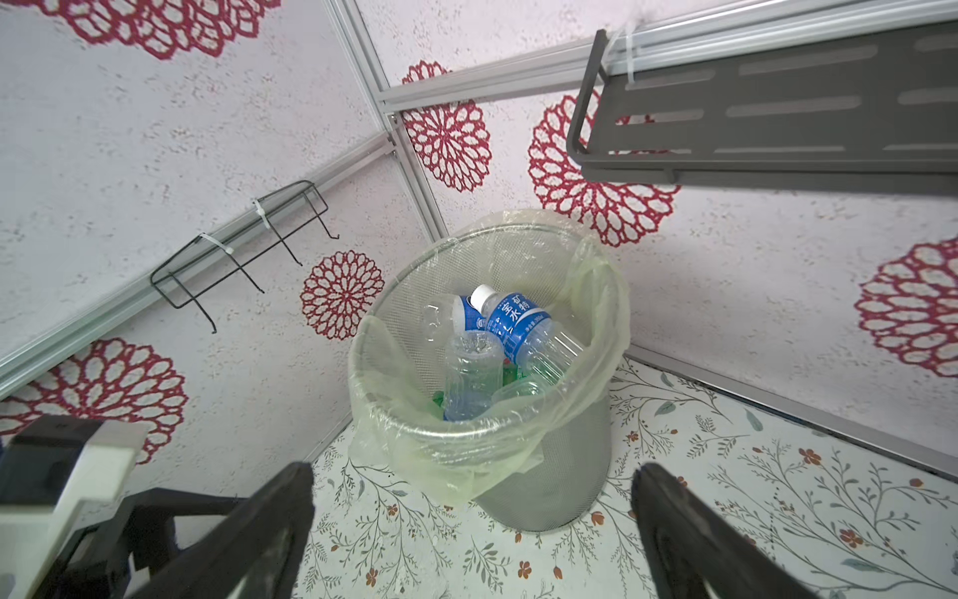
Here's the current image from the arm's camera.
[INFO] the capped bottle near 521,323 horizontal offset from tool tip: Right 48 mm
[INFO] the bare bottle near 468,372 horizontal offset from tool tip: Left 9 mm
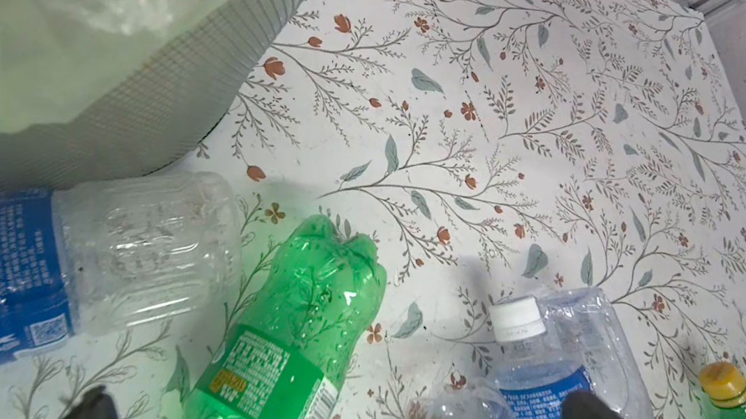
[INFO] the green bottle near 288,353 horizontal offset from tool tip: Left 28 mm
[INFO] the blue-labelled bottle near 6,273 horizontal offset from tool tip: Left 123 mm
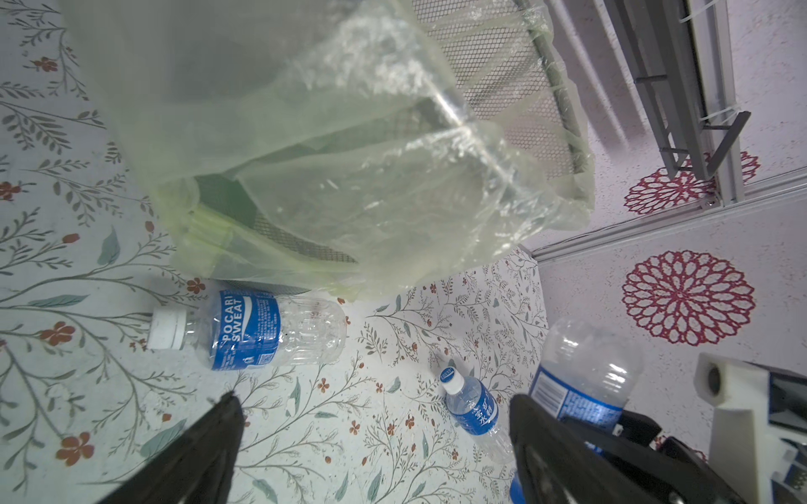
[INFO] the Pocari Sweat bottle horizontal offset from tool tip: Left 102 mm
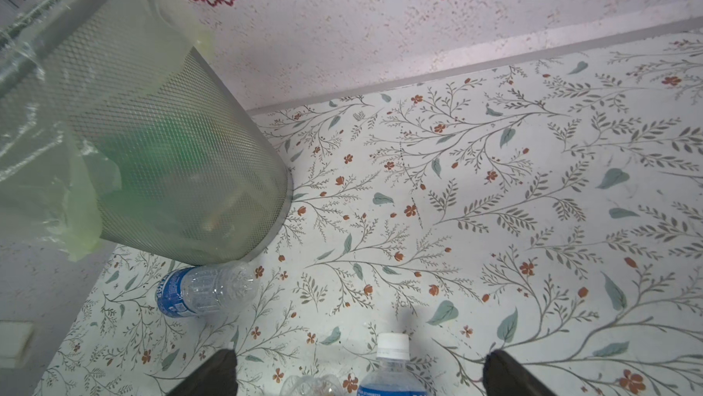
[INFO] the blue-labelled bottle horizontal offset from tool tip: Left 205 mm
